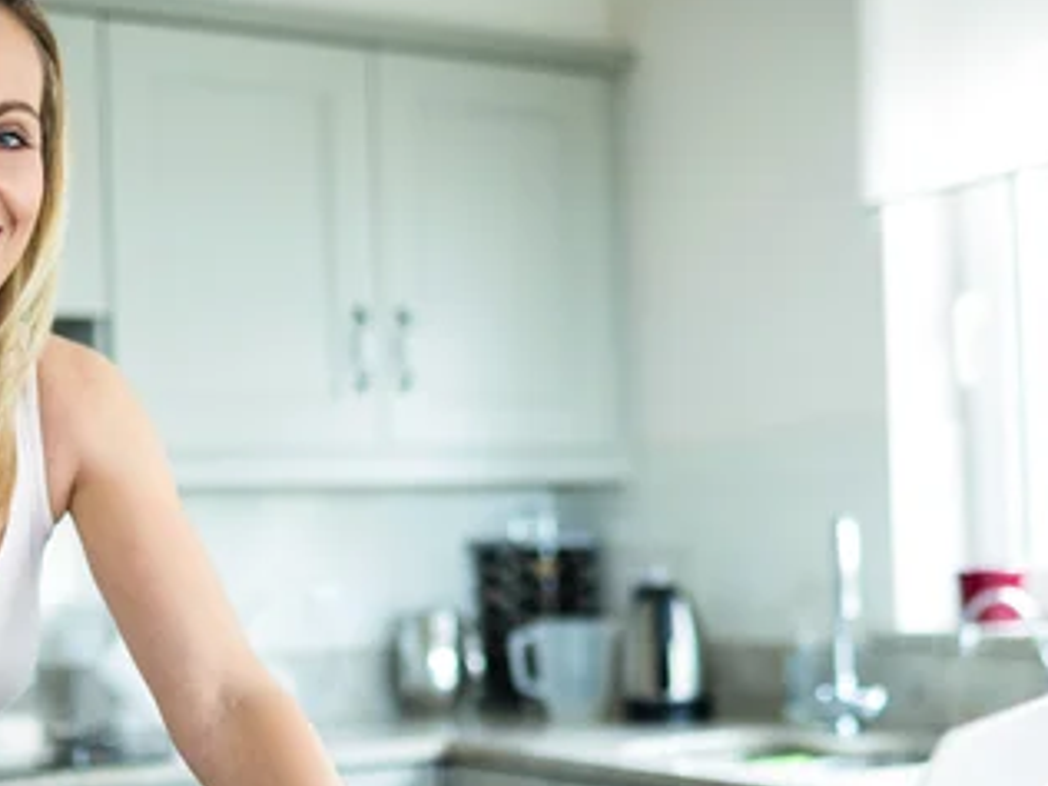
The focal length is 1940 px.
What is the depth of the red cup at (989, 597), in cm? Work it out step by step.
Edge pixels: (957, 589), (1024, 589)
Real size ≈ 10.3 cm
Apparent size = 1024 − 957 = 67 px
Depth = focal length × real size / apparent size = 1940 × 10.3 / 67 = 298.2 cm
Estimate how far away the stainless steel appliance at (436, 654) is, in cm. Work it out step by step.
Edge pixels: (436, 605), (436, 715)
Real size ≈ 20.3 cm
Apparent size = 715 − 605 = 110 px
Depth = focal length × real size / apparent size = 1940 × 20.3 / 110 = 358.0 cm
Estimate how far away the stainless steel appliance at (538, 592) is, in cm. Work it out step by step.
Edge pixels: (518, 537), (518, 707)
Real size ≈ 32.7 cm
Apparent size = 707 − 537 = 170 px
Depth = focal length × real size / apparent size = 1940 × 32.7 / 170 = 373.2 cm
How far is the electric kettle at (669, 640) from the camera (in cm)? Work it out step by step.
Edge pixels: (657, 576), (664, 721)
Real size ≈ 25.0 cm
Apparent size = √((664 − 657)² + (721 − 576)²) = 145 px
Depth = focal length × real size / apparent size = 1940 × 25.0 / 145 = 334.5 cm
